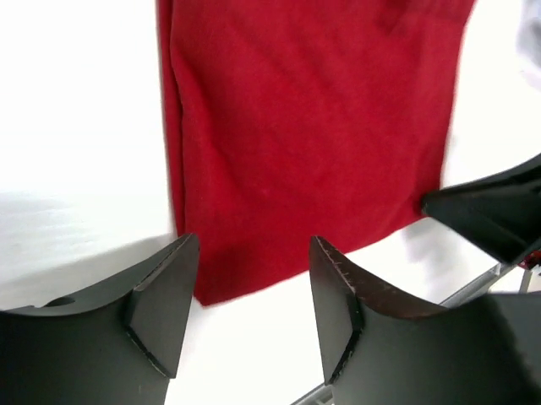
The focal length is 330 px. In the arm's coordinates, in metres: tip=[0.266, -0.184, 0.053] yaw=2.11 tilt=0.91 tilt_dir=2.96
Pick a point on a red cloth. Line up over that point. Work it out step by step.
Red cloth: pixel (308, 105)
Going straight down, the gripper lands at: (208, 223)
Offset right in the picture ~ 0.072 m
Offset up in the picture ~ 0.063 m
Picture right, in the arm's axes = (cos(yaw), sin(yaw)) = (cos(2.11), sin(2.11)) = (-0.513, 0.858)
Picture up, in the arm's axes = (-sin(yaw), cos(yaw)) = (-0.858, -0.513)
Move = offset right * picture right + offset up * picture up = 0.072 * (-0.513, 0.858) + 0.063 * (-0.858, -0.513) = (-0.091, 0.029) m
New position = tip + move = (0.266, -0.184) + (-0.091, 0.029) = (0.175, -0.155) m
Distance to move = sqrt((-0.091)**2 + 0.029**2) = 0.096 m
Lined up to begin with (within 0.02 m)? 0.096 >= 0.02, so no
